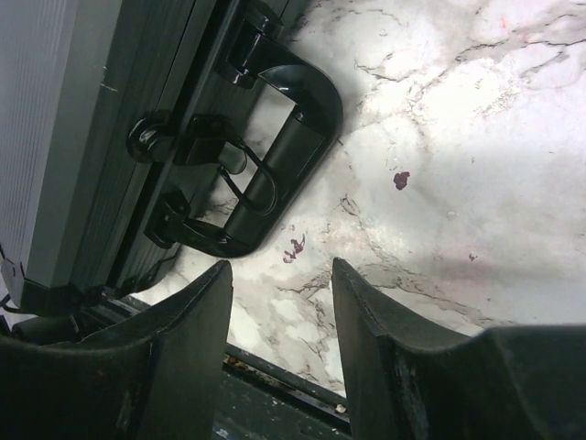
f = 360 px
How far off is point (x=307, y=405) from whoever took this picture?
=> 254 millimeters
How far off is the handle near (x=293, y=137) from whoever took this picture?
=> 190 millimeters
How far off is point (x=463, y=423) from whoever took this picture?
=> 40 millimeters
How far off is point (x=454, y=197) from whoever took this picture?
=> 168 millimeters
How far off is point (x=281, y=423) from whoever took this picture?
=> 268 millimeters
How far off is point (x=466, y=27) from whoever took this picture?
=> 153 millimeters
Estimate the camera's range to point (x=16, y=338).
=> 396 millimeters
